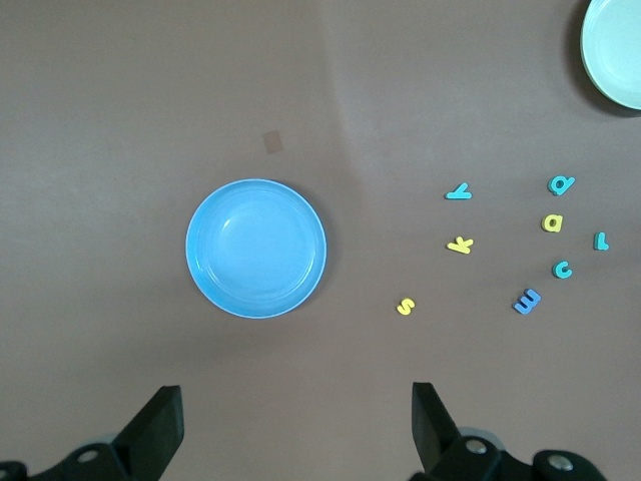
<question>Estimate the camera's range to the blue plate located at (256, 249). (Unit: inches) Roughly is fine.</question>
<answer>22</answer>
<question>How far into the scene is the spot at pixel (552, 230), counting from the camera? (Unit: inches) Roughly is fine.</question>
<answer>22</answer>
<question>What depth does the camera see the spot at pixel (554, 297) at? (Unit: inches) Roughly is fine.</question>
<answer>23</answer>
<question>Between the spot at pixel (576, 298) and the blue plate located at (256, 249), how far is it? (Unit: inches) Roughly is fine.</question>
<answer>19</answer>
<question>What's the z-distance of the spot at pixel (597, 325) from the camera? (Unit: inches) Roughly is fine.</question>
<answer>23</answer>
